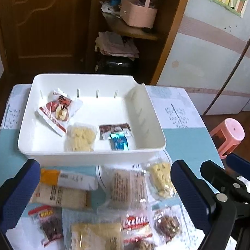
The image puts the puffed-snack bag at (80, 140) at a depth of 378mm.
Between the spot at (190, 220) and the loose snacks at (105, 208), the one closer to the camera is the loose snacks at (105, 208).
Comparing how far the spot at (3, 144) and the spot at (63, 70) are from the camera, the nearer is the spot at (3, 144).
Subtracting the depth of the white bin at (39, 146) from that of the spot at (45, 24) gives 741mm.
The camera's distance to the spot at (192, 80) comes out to 1178mm.
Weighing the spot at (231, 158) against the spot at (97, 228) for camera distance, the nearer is the spot at (231, 158).
